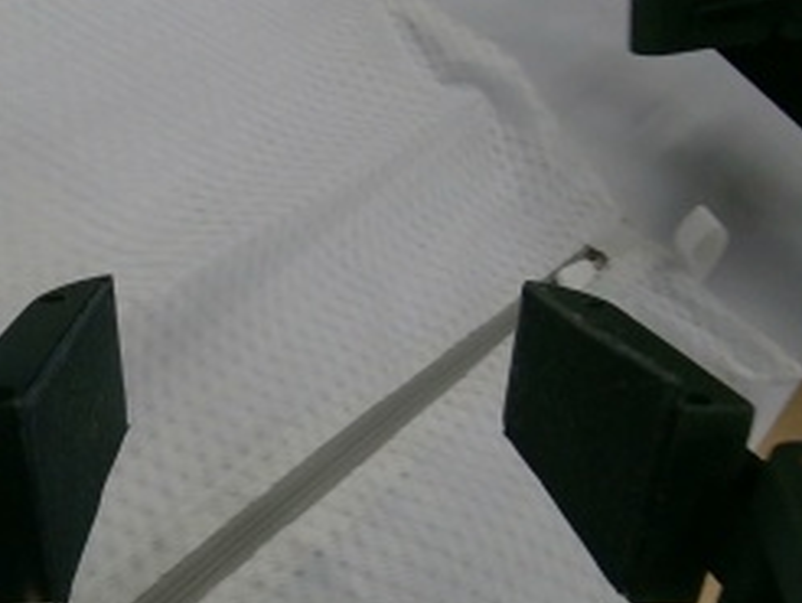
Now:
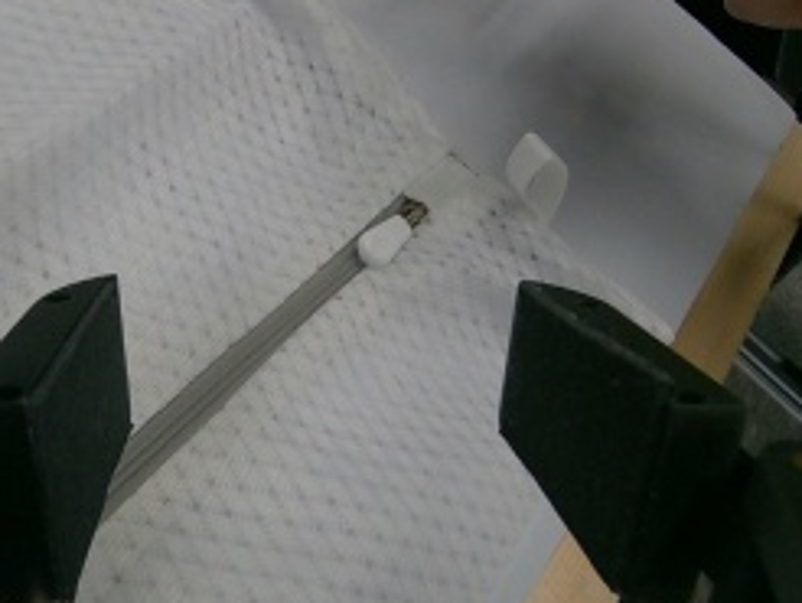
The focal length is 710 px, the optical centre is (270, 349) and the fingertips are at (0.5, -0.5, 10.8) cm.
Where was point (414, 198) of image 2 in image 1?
[596, 249]
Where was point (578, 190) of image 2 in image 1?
[730, 257]
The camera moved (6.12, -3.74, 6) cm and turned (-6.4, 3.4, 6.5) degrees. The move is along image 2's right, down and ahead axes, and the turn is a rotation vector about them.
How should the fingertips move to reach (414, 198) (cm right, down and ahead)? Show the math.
Same point in image 1: (596, 249)
Lens distortion: small
With the camera's turn undone = (596, 249) rotated by (6.4, -3.4, -6.5) degrees = (536, 136)
Parallax in x = 536 - 414 = 122 px
Pixels from centre = 536 - 270 = 266 px
Depth = (focal length * move right - pixels from centre * move ahead) / parallax = (710 * 6.12 - 266 * 6) / 122 = (4345.2 - 1596) / 122 = 2749.2 / 122 = 22.5 cm
Right of the camera = (x - centre x) * depth / focal length = (414 - 270) * 22.5 / 710 = 4.6 cm
Down from the camera = (y - centre y) * depth / focal length = (198 - 349) * 22.5 / 710 = -4.8 cm
Offset = (right, down, depth) - fingertips = (4.6, -4.8, 22.5) - (0.5, -0.5, 10.8) = (4.1, -4.3, 11.7) cm
If I closed now, would that point be between the fingertips? no
